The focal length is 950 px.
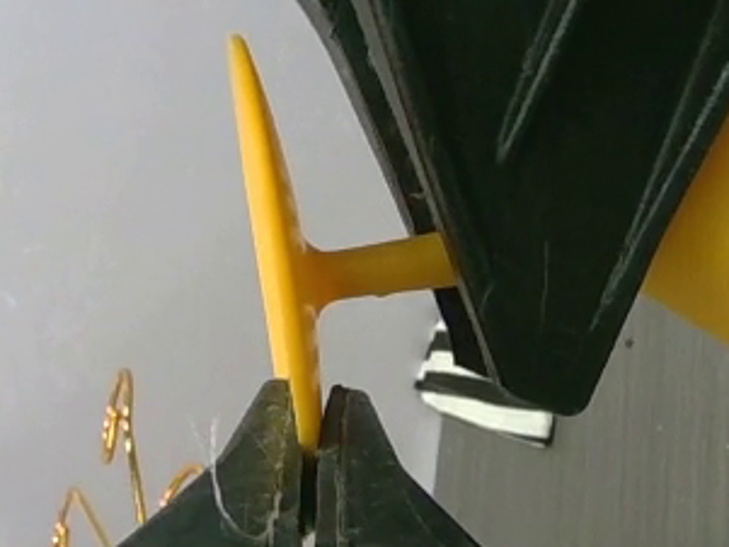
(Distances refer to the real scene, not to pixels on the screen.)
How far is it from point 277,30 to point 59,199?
0.844 ft

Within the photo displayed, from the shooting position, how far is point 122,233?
0.771m

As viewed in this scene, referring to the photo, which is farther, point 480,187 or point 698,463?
point 698,463

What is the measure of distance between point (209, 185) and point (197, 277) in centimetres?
8.1

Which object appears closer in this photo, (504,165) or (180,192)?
(504,165)

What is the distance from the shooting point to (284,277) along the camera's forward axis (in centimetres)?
11.7

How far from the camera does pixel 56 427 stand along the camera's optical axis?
2.374 feet

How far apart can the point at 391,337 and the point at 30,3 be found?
420 millimetres

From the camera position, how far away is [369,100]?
15.3 centimetres

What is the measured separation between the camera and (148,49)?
31.76 inches

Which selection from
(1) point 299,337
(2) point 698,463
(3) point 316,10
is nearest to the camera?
(1) point 299,337

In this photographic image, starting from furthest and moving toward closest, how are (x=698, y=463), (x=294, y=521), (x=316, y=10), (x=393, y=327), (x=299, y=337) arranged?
(x=393, y=327) > (x=698, y=463) > (x=316, y=10) > (x=299, y=337) > (x=294, y=521)

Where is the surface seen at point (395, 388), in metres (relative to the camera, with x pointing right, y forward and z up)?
(0.028, 0.862, -0.104)

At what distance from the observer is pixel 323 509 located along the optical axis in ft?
0.304

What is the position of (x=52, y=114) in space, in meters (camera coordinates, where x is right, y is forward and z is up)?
(-0.254, 0.761, 0.129)

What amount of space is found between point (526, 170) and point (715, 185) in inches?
1.20

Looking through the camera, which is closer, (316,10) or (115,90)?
(316,10)

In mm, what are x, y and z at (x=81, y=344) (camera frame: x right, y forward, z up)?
(-225, 742, -57)

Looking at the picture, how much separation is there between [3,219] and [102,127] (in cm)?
11.3

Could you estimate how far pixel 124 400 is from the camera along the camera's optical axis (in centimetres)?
74.7

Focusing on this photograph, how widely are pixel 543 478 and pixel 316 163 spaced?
347 mm

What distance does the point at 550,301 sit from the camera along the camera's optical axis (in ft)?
0.439

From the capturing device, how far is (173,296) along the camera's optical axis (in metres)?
0.782
